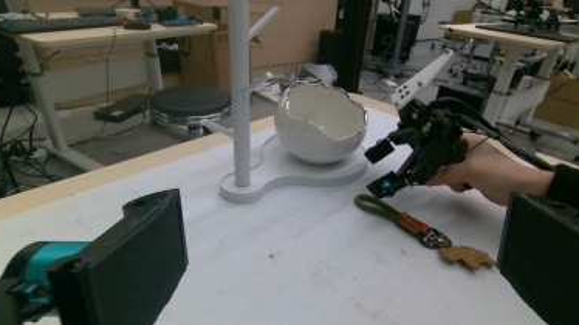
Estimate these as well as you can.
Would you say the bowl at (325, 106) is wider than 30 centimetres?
Nope

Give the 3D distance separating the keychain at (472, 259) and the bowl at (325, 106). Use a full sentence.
The direct distance between the keychain at (472, 259) and the bowl at (325, 106) works out to 30.7 centimetres.

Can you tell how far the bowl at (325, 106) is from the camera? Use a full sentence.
In camera coordinates, the bowl at (325, 106) has a depth of 53.3 centimetres.

